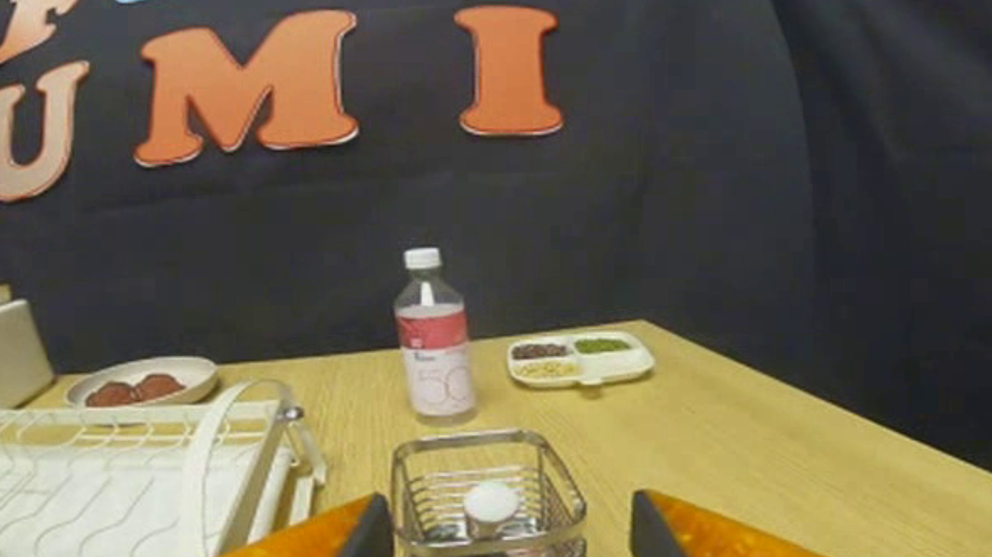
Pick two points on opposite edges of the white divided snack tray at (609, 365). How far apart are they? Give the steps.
Physical size ≈ 16.1 cm
Edges: (506, 362), (651, 355)
Size in the image = sqrt((651 - 506)^2 + (362 - 355)^2) = 145 px
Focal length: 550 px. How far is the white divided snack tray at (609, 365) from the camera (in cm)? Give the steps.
Distance from the camera = focal length * physical size / size in the image = 550 * 16.1 / 145 = 61.1 cm
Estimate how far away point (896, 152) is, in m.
0.655
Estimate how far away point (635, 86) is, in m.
0.761
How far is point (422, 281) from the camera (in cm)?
46.9
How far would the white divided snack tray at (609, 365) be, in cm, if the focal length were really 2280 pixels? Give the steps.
Distance from the camera = focal length * physical size / size in the image = 2280 * 16.1 / 145 = 253.2 cm
